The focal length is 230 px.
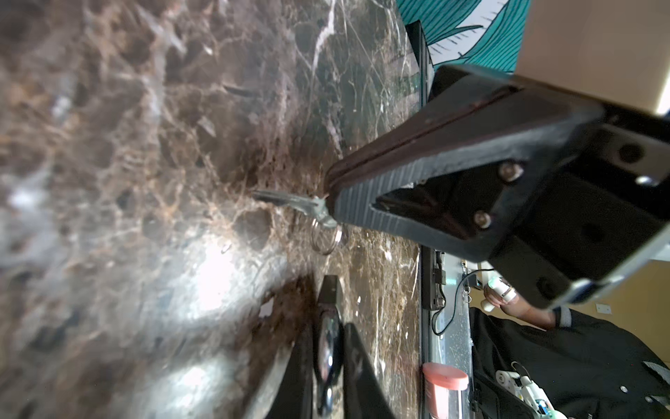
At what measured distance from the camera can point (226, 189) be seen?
83mm

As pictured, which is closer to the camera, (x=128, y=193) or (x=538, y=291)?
(x=128, y=193)

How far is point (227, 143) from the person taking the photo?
84 millimetres

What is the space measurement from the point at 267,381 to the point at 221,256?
0.166 ft

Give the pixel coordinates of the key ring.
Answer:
(326,238)

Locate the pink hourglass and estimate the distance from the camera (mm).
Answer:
[445, 384], 231 mm

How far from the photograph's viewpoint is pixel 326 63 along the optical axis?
14.2 centimetres

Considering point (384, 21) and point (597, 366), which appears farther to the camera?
point (597, 366)

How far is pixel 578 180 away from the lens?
0.080 m

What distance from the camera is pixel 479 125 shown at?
78mm

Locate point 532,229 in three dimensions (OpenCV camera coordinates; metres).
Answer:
(0.082, 0.010, 0.094)

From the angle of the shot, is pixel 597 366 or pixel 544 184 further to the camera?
pixel 597 366

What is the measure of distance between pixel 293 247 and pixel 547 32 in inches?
5.02

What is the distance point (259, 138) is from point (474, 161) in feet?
0.260

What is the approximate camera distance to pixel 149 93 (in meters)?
0.066

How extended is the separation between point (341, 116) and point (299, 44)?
45mm

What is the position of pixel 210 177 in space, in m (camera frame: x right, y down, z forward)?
(-0.039, -0.008, 0.078)

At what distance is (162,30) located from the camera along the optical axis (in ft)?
0.228

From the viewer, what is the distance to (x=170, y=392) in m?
0.065
